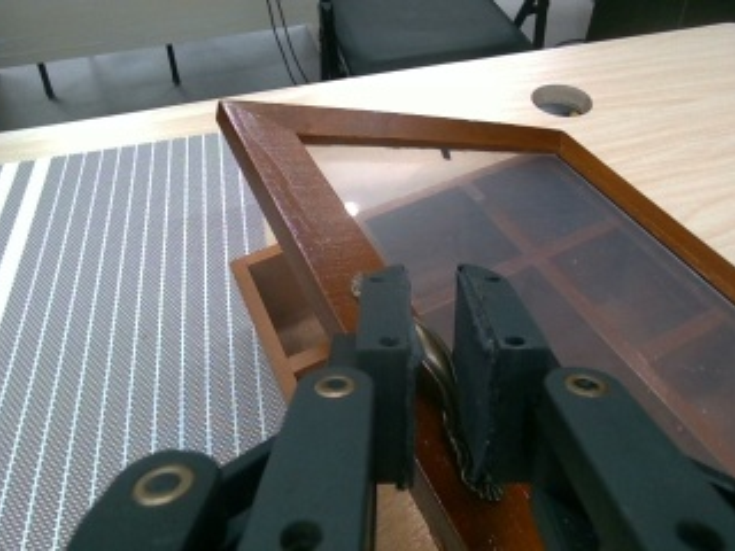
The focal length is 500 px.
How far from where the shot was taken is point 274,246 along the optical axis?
24.2cm

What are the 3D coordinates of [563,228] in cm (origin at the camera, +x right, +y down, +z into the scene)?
(8.5, -2.0, 21.4)

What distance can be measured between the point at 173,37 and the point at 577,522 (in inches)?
60.32

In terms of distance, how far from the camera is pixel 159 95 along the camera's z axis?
164.0cm

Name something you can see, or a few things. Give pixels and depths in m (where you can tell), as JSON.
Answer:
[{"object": "glass lid", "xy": [536, 230]}, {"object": "small brass latch", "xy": [435, 354], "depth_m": 0.093}]

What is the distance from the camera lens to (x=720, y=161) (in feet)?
1.15

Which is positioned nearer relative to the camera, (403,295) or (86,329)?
(403,295)

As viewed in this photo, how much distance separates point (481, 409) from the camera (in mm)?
77

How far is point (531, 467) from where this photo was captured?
7.3cm

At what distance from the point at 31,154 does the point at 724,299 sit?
45.5cm

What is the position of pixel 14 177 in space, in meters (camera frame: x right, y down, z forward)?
(-0.255, -0.071, 0.366)

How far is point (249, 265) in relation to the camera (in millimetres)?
234

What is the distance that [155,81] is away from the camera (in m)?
1.70

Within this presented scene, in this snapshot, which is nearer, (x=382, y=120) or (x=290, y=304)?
(x=382, y=120)

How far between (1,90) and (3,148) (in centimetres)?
169.0

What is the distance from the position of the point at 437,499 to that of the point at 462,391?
18 mm

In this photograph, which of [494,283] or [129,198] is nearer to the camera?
[494,283]

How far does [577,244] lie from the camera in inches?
8.18
